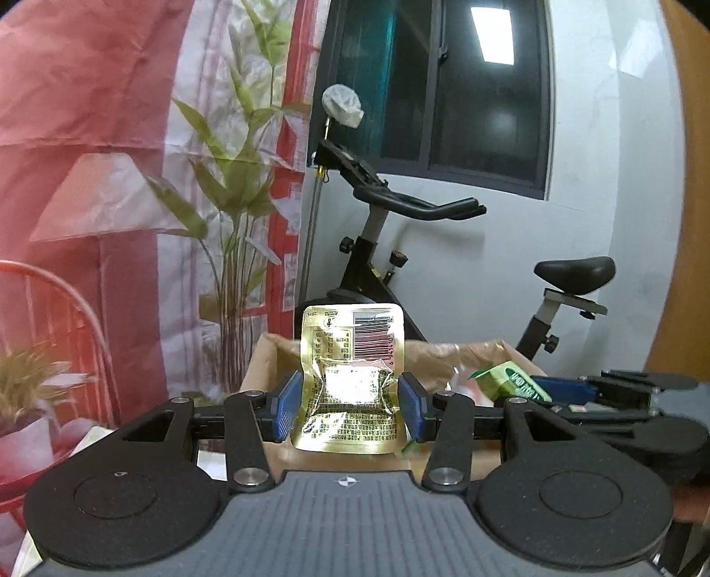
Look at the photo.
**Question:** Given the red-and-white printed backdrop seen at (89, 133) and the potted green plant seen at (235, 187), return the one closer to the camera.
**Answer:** red-and-white printed backdrop

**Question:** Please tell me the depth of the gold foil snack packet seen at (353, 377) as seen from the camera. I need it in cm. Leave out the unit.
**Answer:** 15.2

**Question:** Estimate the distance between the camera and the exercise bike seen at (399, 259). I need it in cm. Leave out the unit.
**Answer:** 96.9

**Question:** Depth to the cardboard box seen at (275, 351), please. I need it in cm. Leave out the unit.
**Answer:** 35.5

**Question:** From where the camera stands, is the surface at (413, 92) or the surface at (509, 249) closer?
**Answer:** surface at (509, 249)

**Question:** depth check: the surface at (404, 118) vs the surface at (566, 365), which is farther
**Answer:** surface at (404, 118)

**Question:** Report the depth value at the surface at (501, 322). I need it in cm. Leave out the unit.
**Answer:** 111.5

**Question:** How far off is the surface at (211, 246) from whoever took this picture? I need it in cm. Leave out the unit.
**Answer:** 58.1

